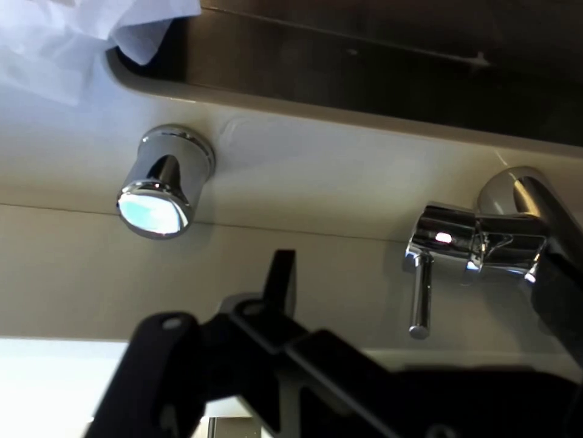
Input: Please compare the chrome cap near column 163, row 182 and the spot at pixel column 390, row 306 and say which is nearer to the camera.
A: the spot at pixel column 390, row 306
B: the chrome cap near column 163, row 182
Output: B
Input: Measure the straight-line distance from the chrome tap near column 551, row 213 to the chrome cap near column 163, row 182.
A: 244 mm
B: 509 mm
Output: A
Input: Work out how far the spot at pixel column 243, row 86 is from the camera's viewpoint.
A: 166 mm
B: 298 mm
Output: B
Input: Find the distance between the chrome tap near column 551, row 213 and the camera.
A: 438 mm
B: 683 mm
C: 281 mm
Output: C
Input: How far does the spot at pixel column 32, row 317 sit from the spot at pixel column 390, row 306?
A: 108 mm
B: 216 mm
Output: B
